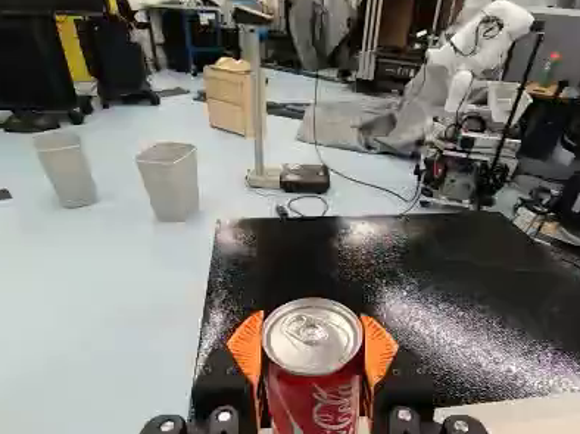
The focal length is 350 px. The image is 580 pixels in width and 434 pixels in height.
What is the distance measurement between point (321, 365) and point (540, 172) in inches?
123.89

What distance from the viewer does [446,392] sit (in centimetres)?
28.1

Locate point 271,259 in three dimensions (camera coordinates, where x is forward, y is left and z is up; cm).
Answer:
(47.3, 2.4, -5.9)

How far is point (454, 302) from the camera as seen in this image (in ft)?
1.267

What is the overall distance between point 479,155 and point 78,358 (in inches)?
90.88

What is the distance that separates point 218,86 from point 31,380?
118.35 inches

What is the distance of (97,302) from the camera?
155.5cm

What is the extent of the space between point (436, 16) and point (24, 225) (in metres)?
4.621

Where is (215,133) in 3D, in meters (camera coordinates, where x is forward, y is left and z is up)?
(3.821, 0.740, 0.821)

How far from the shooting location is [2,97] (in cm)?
371.1

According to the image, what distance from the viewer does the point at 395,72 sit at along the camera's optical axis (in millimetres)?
5453

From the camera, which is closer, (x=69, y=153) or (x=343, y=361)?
(x=343, y=361)

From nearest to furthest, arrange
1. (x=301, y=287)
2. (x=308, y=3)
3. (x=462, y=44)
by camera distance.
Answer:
(x=301, y=287)
(x=462, y=44)
(x=308, y=3)

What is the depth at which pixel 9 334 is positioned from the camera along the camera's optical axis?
138.5 centimetres

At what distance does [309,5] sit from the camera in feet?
23.381

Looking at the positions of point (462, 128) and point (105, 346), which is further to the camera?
point (462, 128)

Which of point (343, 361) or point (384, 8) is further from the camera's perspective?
point (384, 8)

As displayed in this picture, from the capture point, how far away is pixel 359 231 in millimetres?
526

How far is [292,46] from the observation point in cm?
750.3

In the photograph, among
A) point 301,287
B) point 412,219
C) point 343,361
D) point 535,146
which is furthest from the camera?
point 535,146

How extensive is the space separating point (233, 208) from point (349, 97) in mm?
3480

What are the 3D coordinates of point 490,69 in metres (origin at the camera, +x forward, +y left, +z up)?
(2.254, -1.255, 0.905)

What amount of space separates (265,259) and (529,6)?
3.684 m
